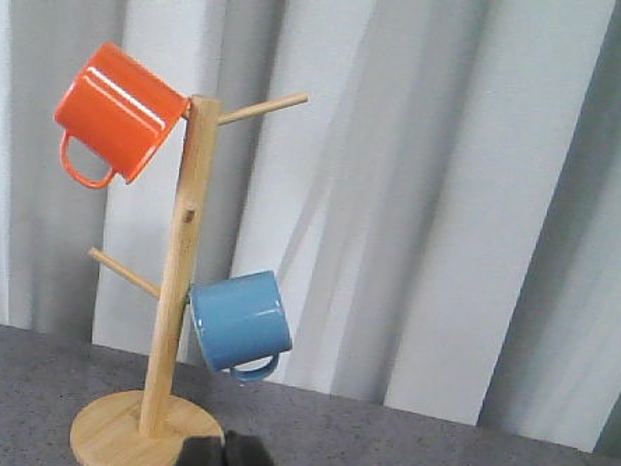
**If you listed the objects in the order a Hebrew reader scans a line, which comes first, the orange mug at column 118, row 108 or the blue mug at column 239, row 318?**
the blue mug

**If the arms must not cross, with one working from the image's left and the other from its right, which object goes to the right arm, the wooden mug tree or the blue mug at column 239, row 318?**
the blue mug

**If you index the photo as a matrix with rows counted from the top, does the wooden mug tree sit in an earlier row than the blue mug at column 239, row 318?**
no

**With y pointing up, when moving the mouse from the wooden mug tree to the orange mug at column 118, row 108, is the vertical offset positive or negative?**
positive

